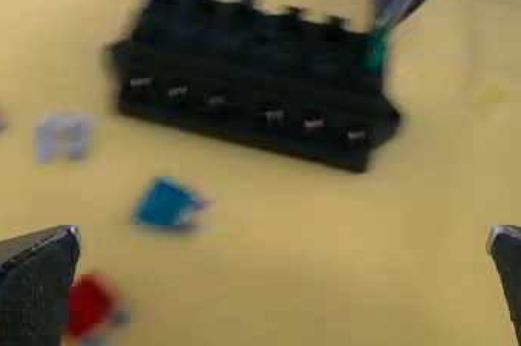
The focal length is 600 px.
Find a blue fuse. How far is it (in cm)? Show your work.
Location: (169, 207)
Endpoints: (144, 197), (195, 222)
Size in pixels = √((195 − 144)² + (222 − 197)²) = 57 px
Actual size ≈ 1.8 cm
Depth = focal length × actual size / size in pixels = 600 × 1.8 / 57 = 18.9 cm
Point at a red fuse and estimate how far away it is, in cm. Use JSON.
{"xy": [97, 314], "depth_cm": 16.2}
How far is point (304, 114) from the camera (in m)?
0.201
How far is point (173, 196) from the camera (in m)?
0.193
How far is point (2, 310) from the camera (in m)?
0.072
